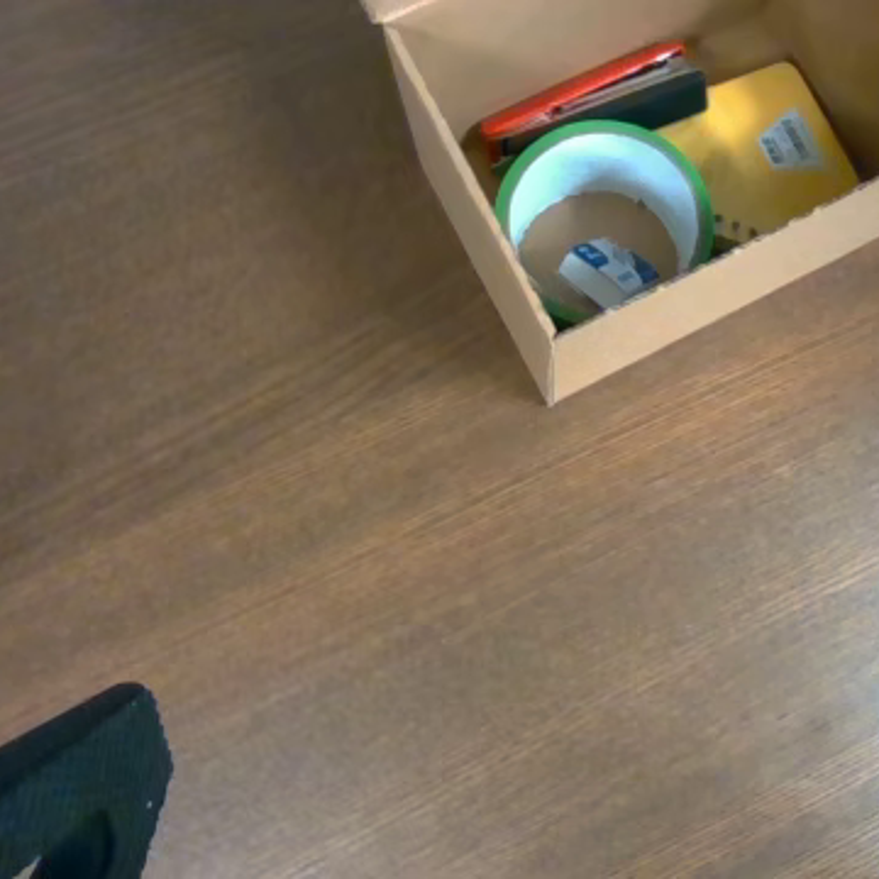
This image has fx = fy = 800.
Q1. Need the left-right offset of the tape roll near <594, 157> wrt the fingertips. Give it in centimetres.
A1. right: 1.5

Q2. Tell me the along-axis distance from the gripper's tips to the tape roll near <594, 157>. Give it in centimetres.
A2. 29.3

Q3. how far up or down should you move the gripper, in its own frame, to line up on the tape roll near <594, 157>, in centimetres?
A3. up: 3.2

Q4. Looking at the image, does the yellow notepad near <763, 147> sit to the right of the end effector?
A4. Yes.

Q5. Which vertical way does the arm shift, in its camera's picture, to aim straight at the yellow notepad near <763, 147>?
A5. up

